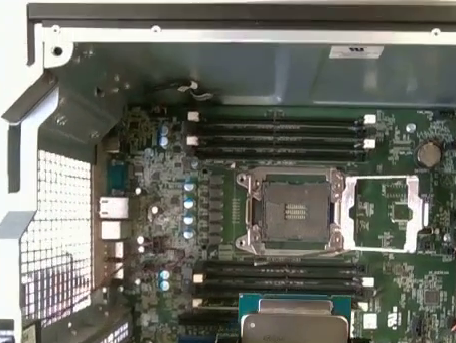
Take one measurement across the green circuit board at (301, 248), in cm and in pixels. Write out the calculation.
Actual size ≈ 28.4 cm
Endpoints: (129, 245), (454, 251)
Size in the image = √((454 − 129)² + (251 − 245)²) = 325 px
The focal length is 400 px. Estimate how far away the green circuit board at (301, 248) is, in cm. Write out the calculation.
Depth = focal length × actual size ÷ size in the image = 400 × 28.4 ÷ 325 = 35.0 cm
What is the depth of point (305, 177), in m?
0.347
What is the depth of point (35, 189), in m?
0.215
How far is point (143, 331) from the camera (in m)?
0.356
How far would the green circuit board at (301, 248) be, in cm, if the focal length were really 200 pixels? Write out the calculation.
Depth = focal length × actual size ÷ size in the image = 200 × 28.4 ÷ 325 = 17.5 cm
